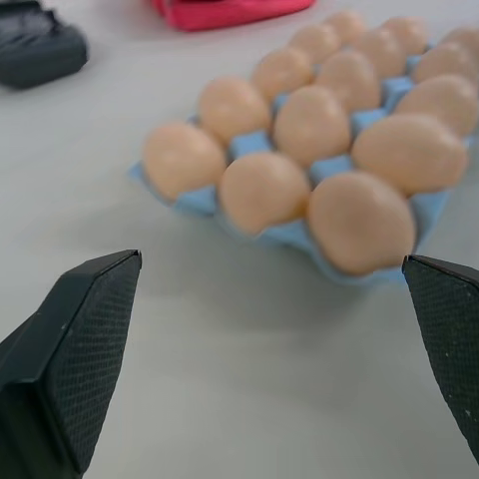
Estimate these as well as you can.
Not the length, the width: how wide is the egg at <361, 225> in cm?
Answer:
Approximately 3.7 cm.
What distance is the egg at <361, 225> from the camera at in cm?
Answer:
Approximately 14.1 cm.
